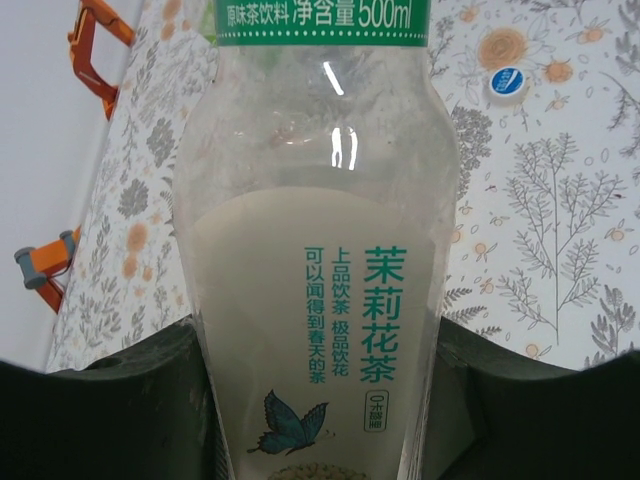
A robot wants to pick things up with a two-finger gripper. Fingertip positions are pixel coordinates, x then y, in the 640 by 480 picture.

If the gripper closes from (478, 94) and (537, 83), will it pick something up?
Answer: Yes

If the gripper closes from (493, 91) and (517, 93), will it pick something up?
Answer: No

